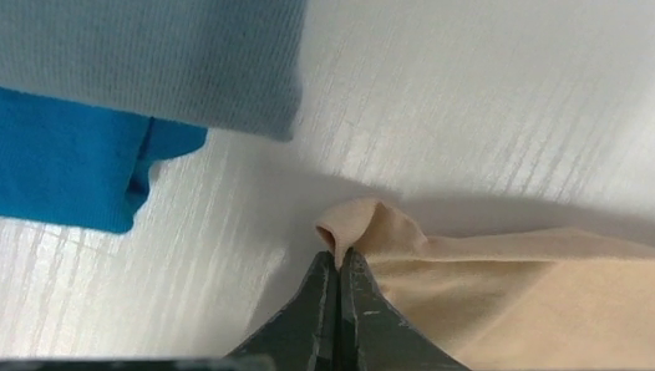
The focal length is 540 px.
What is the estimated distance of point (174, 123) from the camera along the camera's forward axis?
114 mm

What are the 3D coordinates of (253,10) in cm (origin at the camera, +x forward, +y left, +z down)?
(7.7, 1.0, -2.5)

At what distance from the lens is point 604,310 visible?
177mm

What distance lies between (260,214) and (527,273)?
84 mm

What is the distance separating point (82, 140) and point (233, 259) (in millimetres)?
57

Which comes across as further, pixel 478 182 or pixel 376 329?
pixel 478 182

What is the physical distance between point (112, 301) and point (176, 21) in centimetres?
10.0

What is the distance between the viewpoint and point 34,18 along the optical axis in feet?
0.25

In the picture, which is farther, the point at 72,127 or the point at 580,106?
the point at 580,106

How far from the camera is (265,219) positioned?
150 millimetres

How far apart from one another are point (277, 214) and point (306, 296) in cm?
4.8

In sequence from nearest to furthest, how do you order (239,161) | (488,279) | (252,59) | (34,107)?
(252,59), (34,107), (239,161), (488,279)

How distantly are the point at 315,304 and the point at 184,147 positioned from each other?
4.6 centimetres

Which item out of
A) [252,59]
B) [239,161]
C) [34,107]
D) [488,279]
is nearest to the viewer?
[252,59]

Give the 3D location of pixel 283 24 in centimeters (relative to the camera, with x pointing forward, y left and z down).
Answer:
(7.8, 0.6, -2.3)

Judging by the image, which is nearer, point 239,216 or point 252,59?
point 252,59

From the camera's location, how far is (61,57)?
0.262 feet

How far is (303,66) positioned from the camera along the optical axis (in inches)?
5.35

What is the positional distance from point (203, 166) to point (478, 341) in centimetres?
10.3

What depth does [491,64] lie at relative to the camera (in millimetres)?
143

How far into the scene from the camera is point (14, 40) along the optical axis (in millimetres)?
77

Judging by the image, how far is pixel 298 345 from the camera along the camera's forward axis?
82 mm

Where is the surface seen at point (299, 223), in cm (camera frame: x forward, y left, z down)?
(15.2, 0.8, 1.1)
